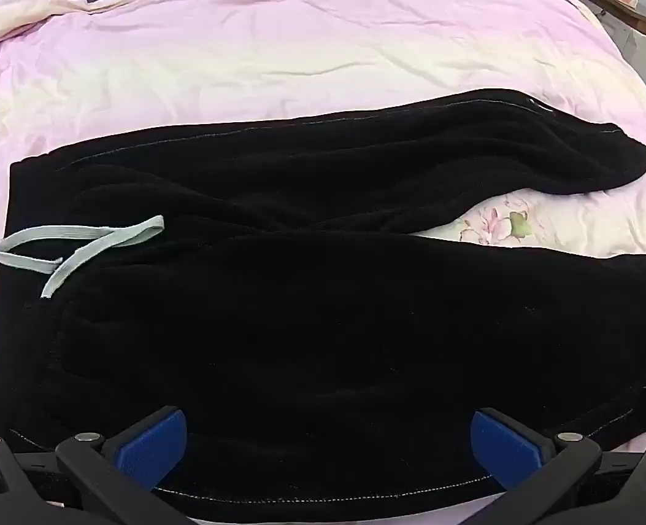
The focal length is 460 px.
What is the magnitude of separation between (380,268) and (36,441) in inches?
11.57

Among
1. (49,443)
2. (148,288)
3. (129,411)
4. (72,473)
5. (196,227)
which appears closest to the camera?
(72,473)

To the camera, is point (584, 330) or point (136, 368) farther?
point (584, 330)

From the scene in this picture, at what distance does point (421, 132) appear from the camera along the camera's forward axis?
55.0 cm

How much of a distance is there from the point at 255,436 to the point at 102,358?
13.0cm

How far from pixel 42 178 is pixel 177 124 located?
0.623ft

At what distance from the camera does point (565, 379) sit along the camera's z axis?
337 mm

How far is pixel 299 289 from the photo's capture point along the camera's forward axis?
362mm

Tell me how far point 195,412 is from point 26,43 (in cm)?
92.9

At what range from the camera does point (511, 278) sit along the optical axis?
0.386 m

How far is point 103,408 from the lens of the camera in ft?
0.913

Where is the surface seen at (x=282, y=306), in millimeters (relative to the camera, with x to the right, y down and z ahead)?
(-32, 34, 353)

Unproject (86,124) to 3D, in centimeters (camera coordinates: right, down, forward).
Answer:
(-32.9, -19.8, 55.1)

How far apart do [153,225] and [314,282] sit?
0.531ft

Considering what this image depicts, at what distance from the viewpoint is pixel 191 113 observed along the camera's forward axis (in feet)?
1.922

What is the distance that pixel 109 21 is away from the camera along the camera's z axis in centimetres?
79.2

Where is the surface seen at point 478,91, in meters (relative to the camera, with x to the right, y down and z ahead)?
(0.228, -0.257, 0.609)

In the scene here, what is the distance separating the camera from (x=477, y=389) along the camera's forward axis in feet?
1.069

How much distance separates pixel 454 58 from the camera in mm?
731

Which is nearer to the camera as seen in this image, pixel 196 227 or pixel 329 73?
pixel 196 227

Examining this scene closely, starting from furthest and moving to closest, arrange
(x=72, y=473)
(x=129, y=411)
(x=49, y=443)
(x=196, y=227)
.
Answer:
(x=196, y=227) → (x=129, y=411) → (x=49, y=443) → (x=72, y=473)

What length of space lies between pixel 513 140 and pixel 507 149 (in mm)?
25

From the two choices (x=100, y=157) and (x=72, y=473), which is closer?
(x=72, y=473)
